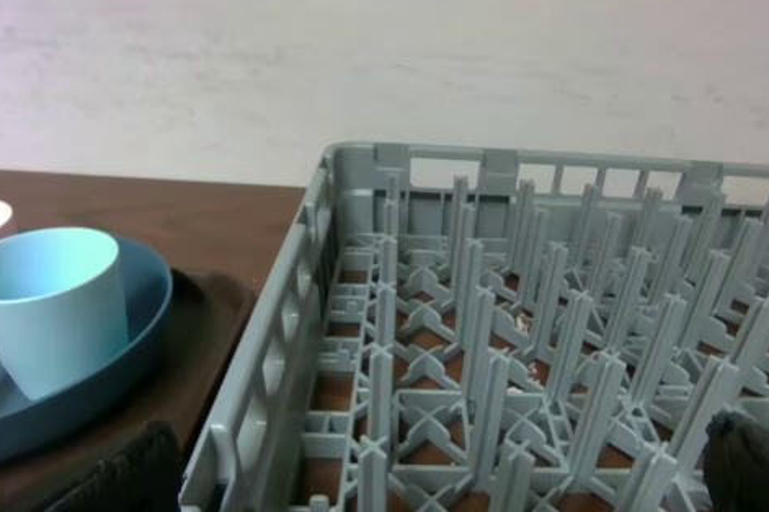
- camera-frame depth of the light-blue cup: 261mm
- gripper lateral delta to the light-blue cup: left 194mm
